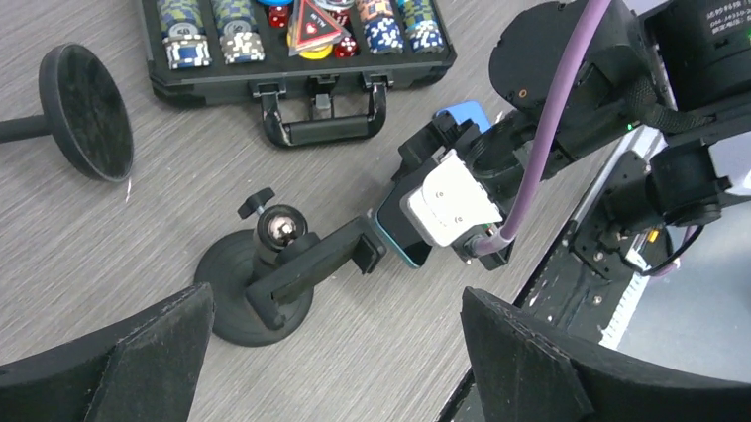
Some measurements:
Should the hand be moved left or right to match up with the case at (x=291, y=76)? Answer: left
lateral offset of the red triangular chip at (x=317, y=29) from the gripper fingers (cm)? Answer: left 2.2 cm
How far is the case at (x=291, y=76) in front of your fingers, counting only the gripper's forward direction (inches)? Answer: ~12.5 in
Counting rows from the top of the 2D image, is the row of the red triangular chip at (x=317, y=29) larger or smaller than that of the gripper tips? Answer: smaller
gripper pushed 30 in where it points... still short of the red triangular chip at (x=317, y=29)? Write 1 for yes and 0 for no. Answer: 0
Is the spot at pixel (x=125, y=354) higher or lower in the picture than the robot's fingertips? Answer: lower
